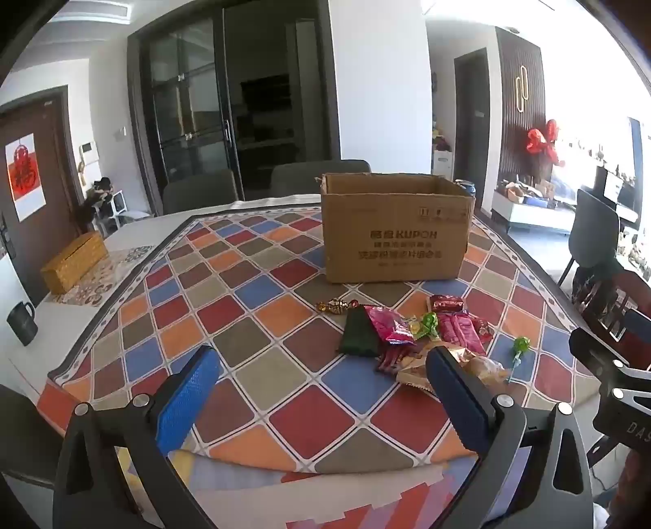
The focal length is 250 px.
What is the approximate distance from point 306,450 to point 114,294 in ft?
1.785

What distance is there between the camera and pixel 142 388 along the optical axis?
0.820 ft

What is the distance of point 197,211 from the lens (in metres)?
0.838

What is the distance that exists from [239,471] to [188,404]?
0.579 feet

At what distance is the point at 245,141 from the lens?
2868 mm

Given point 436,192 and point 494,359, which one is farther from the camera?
point 436,192

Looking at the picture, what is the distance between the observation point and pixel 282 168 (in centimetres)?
84.4

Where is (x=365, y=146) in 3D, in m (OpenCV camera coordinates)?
(0.269, -0.806, 1.385)

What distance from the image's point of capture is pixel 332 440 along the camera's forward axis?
0.204 meters

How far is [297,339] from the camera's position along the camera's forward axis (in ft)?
1.048

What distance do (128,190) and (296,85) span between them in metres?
1.581

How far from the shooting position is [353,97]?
1.200m

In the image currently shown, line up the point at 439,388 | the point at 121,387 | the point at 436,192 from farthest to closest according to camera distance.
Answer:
the point at 436,192 → the point at 121,387 → the point at 439,388

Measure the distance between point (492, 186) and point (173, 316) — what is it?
9.717 ft

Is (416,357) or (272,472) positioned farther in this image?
(416,357)

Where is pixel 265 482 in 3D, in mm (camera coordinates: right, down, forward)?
(-53, 190, 169)

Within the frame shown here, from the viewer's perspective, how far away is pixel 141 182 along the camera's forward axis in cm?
152.1
